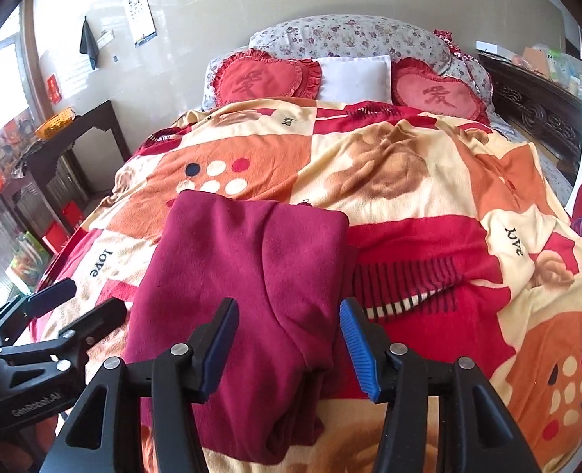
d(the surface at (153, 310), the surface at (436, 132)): 20 in
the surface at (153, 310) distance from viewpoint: 7 in
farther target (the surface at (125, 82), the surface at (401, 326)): The surface at (125, 82)
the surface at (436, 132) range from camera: 14 in
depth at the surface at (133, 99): 47 in
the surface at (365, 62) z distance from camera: 27 in
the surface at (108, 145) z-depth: 56 in
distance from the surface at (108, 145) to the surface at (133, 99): 19 in
